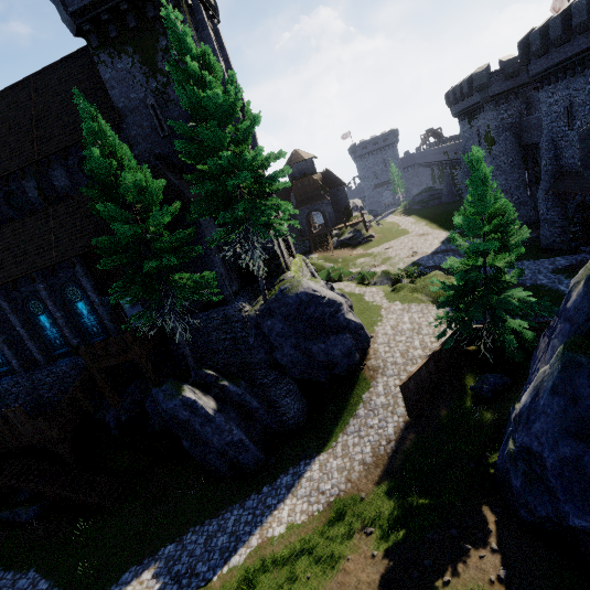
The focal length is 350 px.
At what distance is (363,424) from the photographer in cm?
1811

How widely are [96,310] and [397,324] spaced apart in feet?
63.8

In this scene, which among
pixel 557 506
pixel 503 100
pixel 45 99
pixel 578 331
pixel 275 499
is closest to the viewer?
pixel 557 506

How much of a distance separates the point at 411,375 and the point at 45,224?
75.2 ft

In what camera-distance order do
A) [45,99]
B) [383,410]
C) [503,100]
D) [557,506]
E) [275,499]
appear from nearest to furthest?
[557,506]
[275,499]
[383,410]
[45,99]
[503,100]

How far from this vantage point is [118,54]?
67.0ft

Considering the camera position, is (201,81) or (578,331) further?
(201,81)

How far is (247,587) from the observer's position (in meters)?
13.1

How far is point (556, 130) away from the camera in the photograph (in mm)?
29152

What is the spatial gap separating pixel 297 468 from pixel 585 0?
31.7 m

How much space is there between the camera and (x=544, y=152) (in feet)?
101

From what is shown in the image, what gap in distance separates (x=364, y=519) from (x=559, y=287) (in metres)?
21.9

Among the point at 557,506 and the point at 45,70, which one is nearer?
the point at 557,506

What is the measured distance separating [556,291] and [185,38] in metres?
26.9

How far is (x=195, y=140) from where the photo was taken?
16.1 meters

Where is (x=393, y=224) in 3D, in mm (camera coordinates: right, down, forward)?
(18150, -12853, 65945)

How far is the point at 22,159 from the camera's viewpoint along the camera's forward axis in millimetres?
22517

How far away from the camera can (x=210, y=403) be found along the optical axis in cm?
1847

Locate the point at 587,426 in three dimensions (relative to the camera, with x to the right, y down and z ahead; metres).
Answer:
(8.47, 3.82, 10.02)

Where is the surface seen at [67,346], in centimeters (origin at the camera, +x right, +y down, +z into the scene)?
(-1515, 351, 2342)

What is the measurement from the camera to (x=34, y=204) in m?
23.4

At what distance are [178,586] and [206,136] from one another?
61.4 ft

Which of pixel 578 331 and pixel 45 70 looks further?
pixel 45 70
